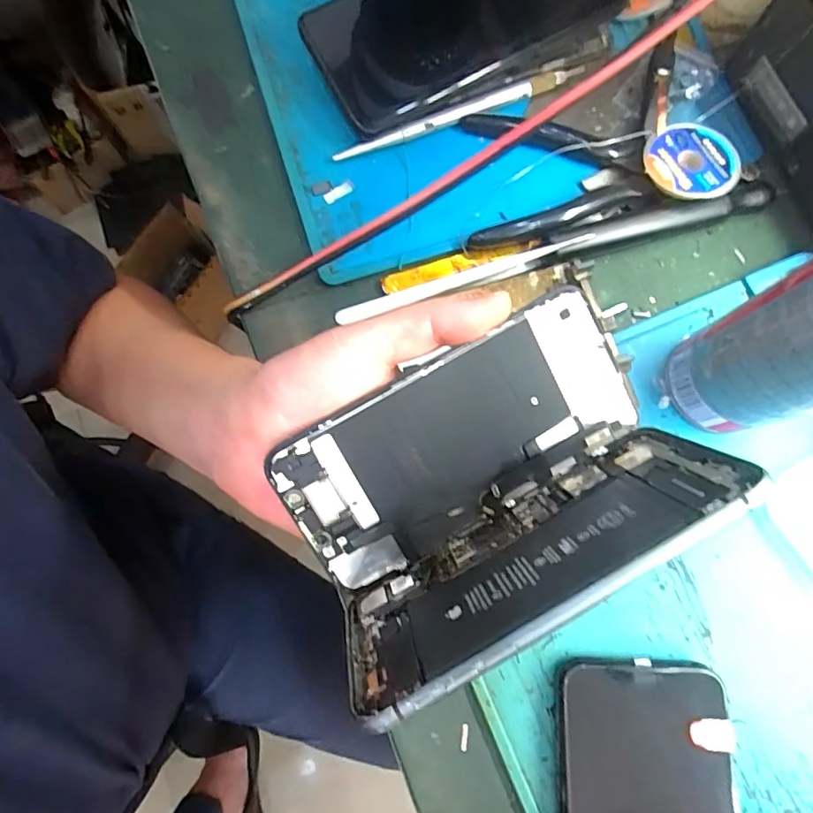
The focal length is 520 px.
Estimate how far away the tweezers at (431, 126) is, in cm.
28.2
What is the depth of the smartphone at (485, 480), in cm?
19.3
